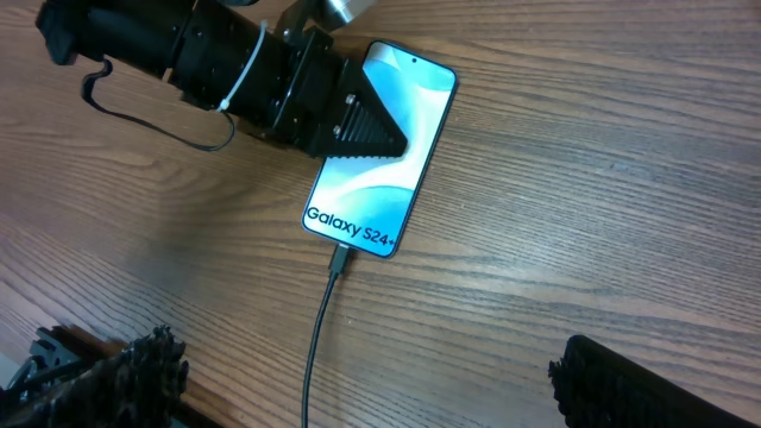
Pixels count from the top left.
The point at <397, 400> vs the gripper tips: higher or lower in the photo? Lower
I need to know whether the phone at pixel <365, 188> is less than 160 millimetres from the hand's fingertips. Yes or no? No
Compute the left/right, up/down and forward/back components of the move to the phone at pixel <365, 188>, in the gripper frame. Left 11 millimetres, down 39 millimetres, forward 215 millimetres
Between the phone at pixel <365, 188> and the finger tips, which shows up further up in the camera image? The phone at pixel <365, 188>
